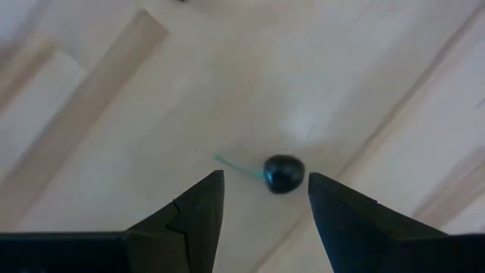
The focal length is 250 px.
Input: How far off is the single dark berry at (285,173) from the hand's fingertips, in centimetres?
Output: about 3 centimetres
